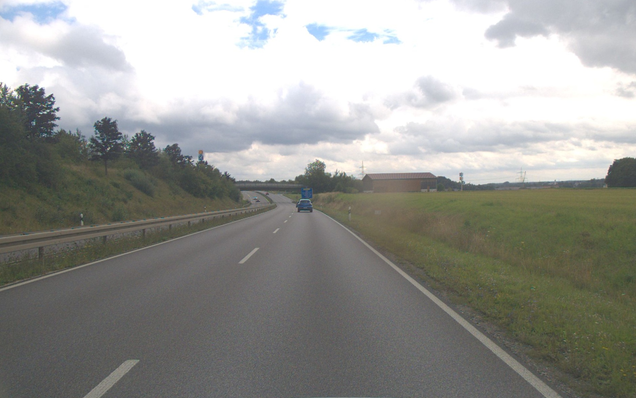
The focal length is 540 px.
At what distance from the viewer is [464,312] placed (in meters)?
7.44

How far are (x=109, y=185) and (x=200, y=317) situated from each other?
2493 inches

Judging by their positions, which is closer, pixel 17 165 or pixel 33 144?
pixel 17 165

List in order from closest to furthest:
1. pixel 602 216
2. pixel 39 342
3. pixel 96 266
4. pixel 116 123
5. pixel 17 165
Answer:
1. pixel 39 342
2. pixel 96 266
3. pixel 602 216
4. pixel 17 165
5. pixel 116 123

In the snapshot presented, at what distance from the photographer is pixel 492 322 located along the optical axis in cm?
700

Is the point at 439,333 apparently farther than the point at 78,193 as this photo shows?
No

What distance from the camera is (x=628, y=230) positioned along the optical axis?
13.6 metres

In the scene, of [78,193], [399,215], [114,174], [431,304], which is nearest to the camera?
[431,304]

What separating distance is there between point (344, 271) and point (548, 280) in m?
4.26

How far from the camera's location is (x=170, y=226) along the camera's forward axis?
2453 cm

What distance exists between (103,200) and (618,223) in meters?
53.6

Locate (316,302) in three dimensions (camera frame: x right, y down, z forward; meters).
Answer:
(-0.02, 1.46, 8.03)

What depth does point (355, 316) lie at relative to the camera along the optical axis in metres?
7.14

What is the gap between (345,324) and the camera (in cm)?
673

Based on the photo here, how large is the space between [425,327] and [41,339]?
4377mm

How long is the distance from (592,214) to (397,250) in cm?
847

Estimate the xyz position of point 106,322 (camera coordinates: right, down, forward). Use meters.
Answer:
(-2.63, 1.46, 6.81)

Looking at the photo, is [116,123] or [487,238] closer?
[487,238]

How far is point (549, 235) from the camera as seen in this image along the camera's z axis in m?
16.5

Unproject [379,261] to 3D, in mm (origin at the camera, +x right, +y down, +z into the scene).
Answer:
(1498, 1459, 13289)

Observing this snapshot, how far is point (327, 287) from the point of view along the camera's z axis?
9493 millimetres

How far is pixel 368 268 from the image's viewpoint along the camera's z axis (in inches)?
479

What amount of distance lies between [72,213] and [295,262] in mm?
37550
